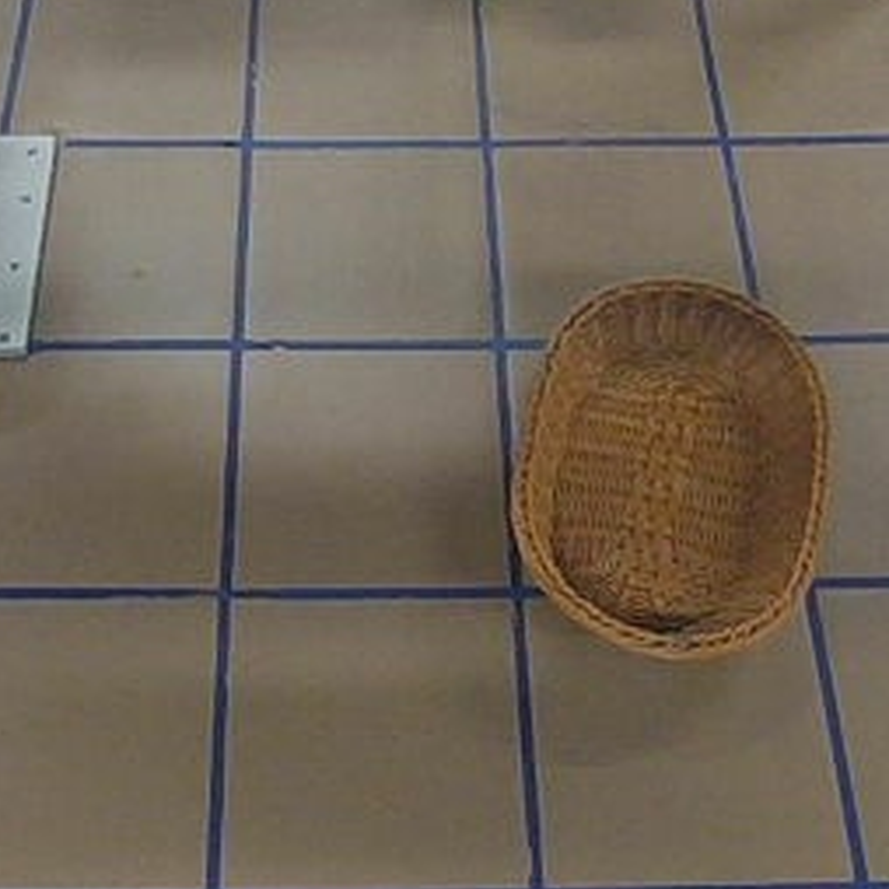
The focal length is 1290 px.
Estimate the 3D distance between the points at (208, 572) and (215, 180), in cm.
41.4
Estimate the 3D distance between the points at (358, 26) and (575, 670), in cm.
73.3
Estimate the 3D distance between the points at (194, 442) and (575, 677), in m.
0.381
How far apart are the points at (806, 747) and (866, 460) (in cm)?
26.4
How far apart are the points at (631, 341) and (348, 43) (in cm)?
46.5
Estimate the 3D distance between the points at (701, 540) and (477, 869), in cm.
32.2
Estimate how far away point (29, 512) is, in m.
1.099
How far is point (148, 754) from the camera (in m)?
1.000
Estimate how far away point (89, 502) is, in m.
1.107
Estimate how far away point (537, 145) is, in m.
1.298
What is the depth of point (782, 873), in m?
0.950
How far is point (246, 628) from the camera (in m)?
1.049
